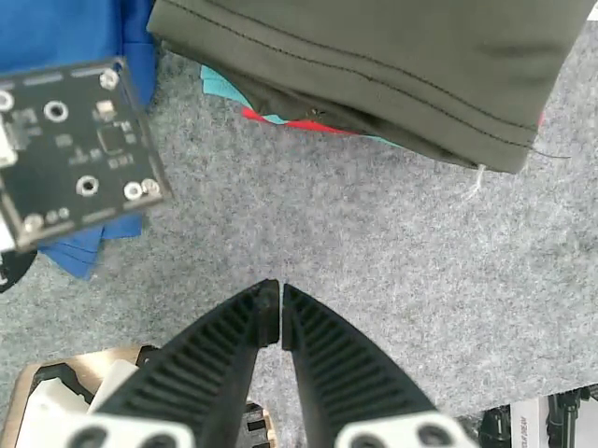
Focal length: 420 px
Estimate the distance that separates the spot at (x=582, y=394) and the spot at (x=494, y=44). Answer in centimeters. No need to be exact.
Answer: 96 centimeters
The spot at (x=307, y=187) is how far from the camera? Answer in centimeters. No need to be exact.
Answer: 22 centimeters
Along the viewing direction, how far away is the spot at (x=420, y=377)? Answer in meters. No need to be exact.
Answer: 0.26 meters
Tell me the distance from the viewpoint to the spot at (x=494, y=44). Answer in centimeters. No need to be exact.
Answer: 15 centimeters
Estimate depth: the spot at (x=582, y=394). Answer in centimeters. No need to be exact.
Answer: 86 centimeters
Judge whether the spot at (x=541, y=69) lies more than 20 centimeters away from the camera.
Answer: No
